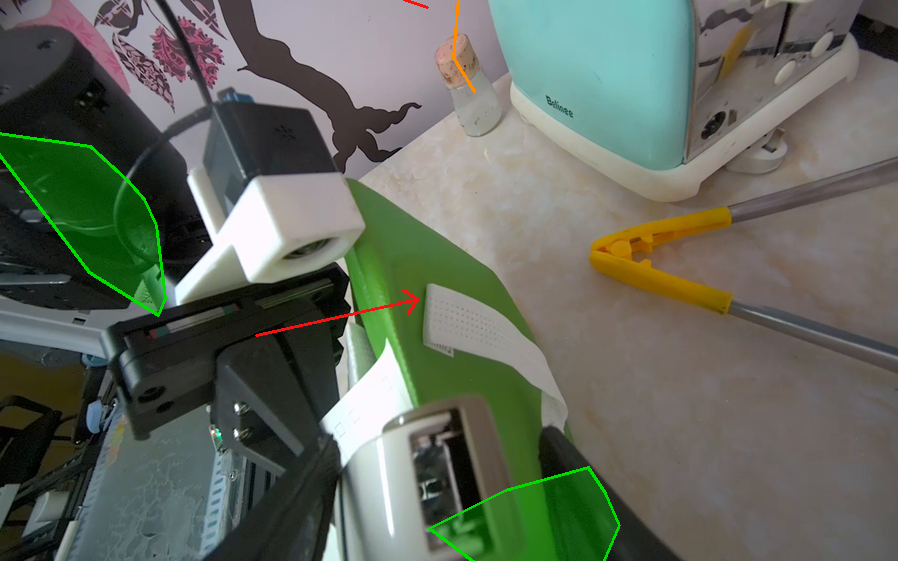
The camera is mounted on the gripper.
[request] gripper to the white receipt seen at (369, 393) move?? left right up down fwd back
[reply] Left: 0.8 in, up: 0.6 in, forward: 0.3 in
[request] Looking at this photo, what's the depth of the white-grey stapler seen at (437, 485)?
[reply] 2.4 in
